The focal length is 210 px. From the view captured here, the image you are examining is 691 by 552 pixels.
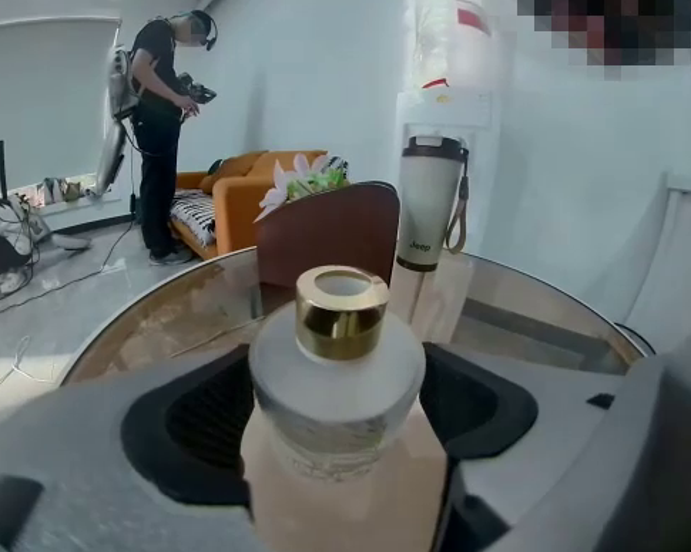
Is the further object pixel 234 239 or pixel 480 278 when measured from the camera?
pixel 234 239

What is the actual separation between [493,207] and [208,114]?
2.731m

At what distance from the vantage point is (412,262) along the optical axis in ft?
1.041

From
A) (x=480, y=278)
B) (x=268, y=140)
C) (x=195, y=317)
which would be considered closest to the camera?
(x=195, y=317)

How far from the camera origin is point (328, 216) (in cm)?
20.3

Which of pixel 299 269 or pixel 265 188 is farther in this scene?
pixel 265 188

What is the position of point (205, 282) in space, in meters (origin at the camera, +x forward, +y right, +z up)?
(0.264, -0.190, -0.014)

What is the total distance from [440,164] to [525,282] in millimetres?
263

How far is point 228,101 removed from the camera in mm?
1428

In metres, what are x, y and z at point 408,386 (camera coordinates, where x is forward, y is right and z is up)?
(0.088, 0.027, -0.048)

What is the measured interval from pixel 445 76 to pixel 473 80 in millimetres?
92

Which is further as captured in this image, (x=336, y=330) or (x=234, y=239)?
(x=234, y=239)

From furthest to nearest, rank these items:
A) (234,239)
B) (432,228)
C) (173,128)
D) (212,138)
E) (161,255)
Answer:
(212,138)
(161,255)
(173,128)
(234,239)
(432,228)

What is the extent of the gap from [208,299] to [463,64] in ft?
2.810

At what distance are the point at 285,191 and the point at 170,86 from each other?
4.606ft

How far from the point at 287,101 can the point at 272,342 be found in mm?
1569

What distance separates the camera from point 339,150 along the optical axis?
1.027 m

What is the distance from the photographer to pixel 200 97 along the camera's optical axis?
951mm

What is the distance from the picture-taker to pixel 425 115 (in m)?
0.488

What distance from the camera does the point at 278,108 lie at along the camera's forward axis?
3.777 feet

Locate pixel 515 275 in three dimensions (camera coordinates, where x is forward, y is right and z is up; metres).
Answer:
(0.337, 0.307, -0.008)

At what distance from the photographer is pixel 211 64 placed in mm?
1424

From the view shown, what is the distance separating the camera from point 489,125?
41.5cm
